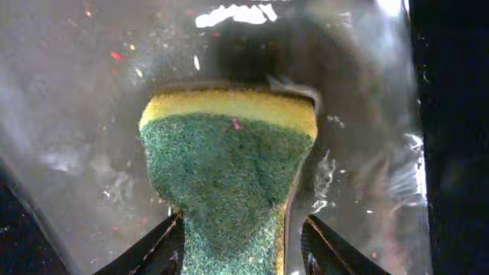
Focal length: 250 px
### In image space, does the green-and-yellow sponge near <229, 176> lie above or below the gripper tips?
above

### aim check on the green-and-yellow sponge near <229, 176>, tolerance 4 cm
yes

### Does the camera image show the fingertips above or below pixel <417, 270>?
above

